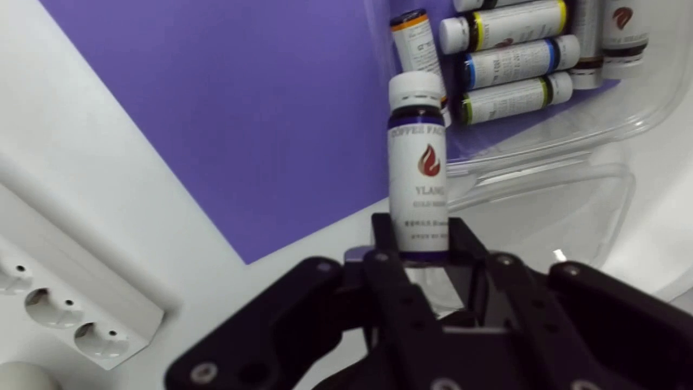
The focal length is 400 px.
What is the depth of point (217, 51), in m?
0.26
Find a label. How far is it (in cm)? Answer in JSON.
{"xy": [417, 150], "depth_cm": 16.6}
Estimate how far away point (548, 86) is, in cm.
27.0
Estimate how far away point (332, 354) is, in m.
0.40
